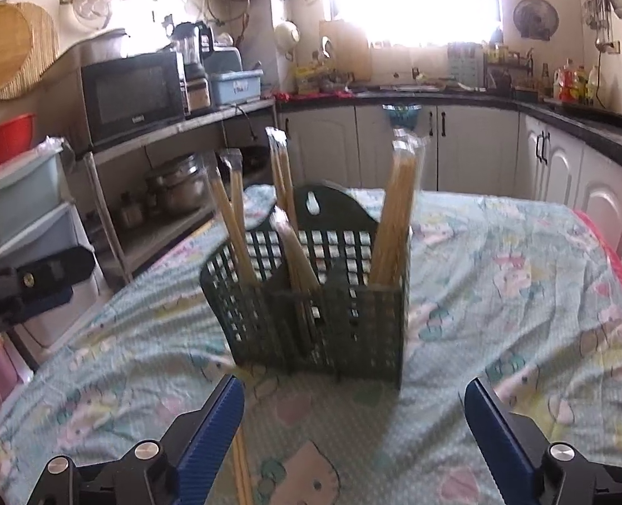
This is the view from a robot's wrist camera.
### how far away is the microwave at (132, 95) from the surface at (266, 166)
90.6 cm

### Is the microwave at (132, 95) in front of the surface at (534, 362), as seen from the camera?
no

### I wonder if the surface at (180, 174) is further away from the camera than the surface at (266, 166).
no

### What depth does the camera see the surface at (99, 263) at?
98.2 cm

